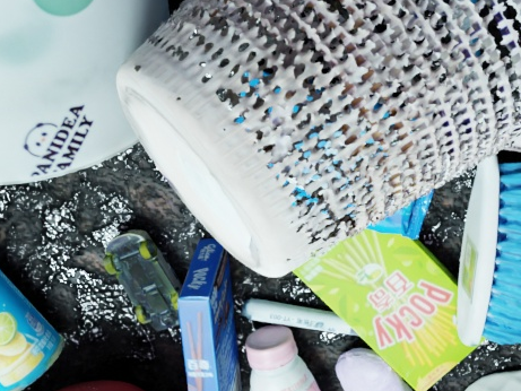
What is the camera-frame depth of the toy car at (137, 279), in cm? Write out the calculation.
Edges: (118, 235), (174, 326)
Physical size across the line of sight ≈ 8.6 cm
Apparent size = √((174 - 118)² + (326 - 235)²) = 107 px
Focal length ≈ 1040 px
Distance = focal length · physical size / apparent size = 1040 · 8.6 / 107 = 83.6 cm
